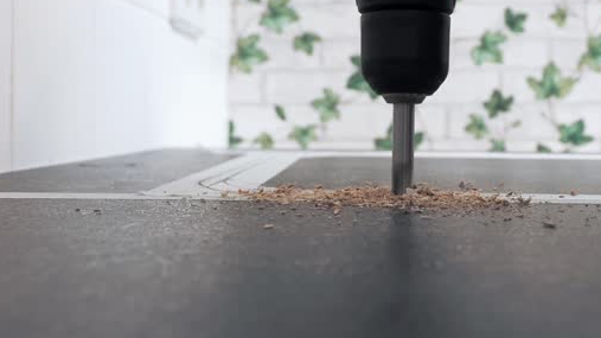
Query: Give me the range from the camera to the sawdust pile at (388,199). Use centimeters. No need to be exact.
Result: 39 centimeters
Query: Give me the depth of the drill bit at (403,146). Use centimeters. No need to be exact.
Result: 40 centimeters
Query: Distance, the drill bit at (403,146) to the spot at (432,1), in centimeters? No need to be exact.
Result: 7 centimeters
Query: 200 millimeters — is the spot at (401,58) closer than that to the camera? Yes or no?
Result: no
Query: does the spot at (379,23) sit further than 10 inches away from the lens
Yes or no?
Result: yes
